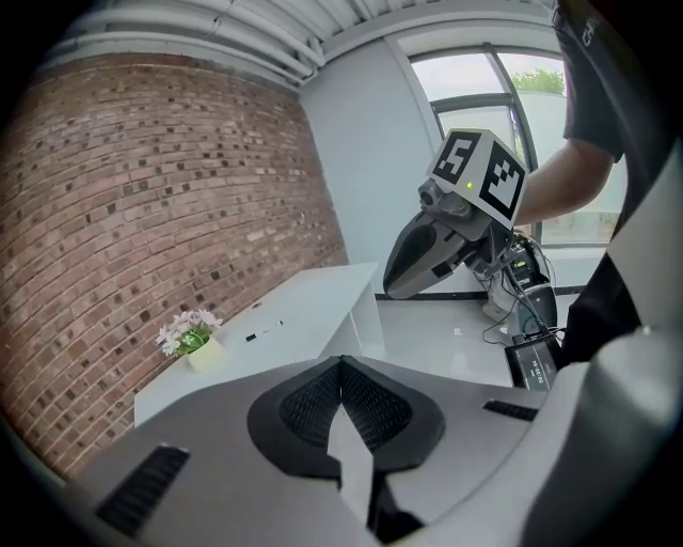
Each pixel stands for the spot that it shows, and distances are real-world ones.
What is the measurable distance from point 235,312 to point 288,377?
35.42 inches

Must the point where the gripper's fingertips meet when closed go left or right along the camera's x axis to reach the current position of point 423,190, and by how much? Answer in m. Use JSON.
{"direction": "right", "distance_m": 0.083}

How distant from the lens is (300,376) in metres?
0.08

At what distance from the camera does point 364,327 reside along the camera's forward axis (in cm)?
108.1

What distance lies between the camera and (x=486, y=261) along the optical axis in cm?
14.0

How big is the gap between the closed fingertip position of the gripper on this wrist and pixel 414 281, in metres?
0.10

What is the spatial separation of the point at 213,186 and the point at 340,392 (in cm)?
105.5

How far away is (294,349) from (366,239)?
1.44 m

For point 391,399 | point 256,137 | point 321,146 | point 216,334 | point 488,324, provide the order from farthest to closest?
point 321,146 → point 488,324 → point 256,137 → point 216,334 → point 391,399

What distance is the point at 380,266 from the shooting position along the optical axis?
1.75m

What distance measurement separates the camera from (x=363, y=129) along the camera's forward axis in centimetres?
119.3

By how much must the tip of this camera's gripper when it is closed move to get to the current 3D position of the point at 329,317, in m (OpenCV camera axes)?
(-0.046, 0.095, 0.440)

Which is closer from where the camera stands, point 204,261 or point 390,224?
point 204,261

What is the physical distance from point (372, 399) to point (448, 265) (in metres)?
0.14

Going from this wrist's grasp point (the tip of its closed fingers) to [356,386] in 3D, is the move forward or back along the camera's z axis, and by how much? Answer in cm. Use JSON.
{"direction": "back", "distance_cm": 2.4}

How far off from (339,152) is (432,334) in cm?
189.6

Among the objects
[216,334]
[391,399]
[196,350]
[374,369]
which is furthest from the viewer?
[216,334]

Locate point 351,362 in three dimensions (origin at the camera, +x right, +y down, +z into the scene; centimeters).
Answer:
(0.7, 5.6, 9.5)

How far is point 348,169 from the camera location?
143.5 cm

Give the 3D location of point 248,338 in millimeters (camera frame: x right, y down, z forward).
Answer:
(-336, 231, 525)

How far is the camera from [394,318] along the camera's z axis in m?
1.53

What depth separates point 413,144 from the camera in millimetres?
1087

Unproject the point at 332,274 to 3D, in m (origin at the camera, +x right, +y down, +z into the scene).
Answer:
(-0.046, -0.006, 0.965)

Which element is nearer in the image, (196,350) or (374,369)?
(374,369)

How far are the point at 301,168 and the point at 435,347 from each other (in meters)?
1.85

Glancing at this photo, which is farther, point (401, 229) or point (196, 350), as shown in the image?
point (401, 229)

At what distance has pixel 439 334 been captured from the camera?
1.16 metres
